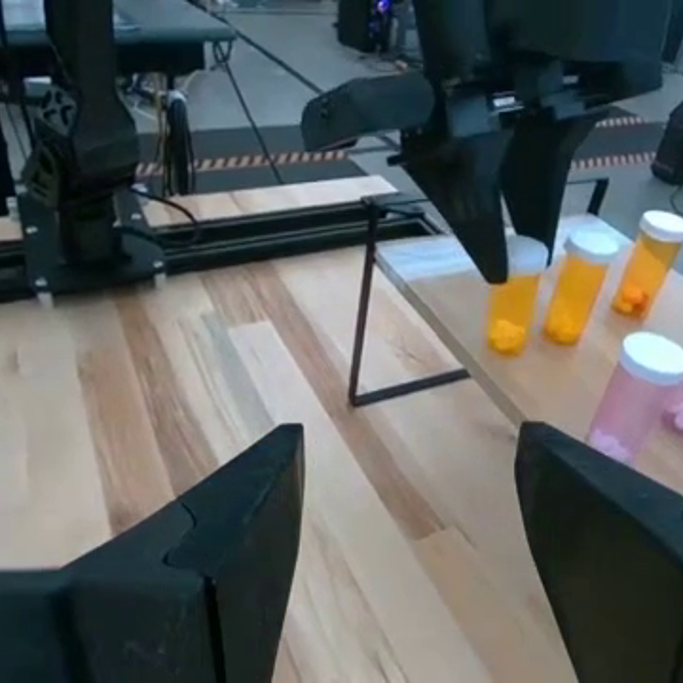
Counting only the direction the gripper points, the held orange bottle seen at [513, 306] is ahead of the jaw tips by 21.2 cm.
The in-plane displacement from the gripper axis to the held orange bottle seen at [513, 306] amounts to 7.1 cm right and 3.9 cm down.
